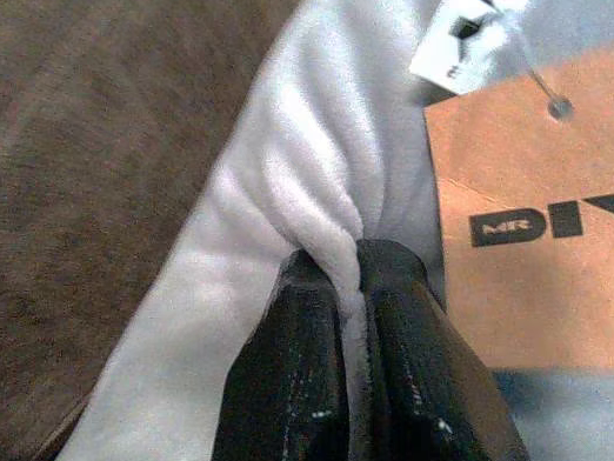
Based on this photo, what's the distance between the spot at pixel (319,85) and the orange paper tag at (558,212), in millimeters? Around 53 millimetres.
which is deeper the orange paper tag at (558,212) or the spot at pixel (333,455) The more distant is the orange paper tag at (558,212).
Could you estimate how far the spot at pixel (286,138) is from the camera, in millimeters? It's about 101 millimetres away.
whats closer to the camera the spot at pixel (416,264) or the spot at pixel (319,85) Looks like the spot at pixel (416,264).
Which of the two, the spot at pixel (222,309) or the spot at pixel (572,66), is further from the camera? The spot at pixel (222,309).
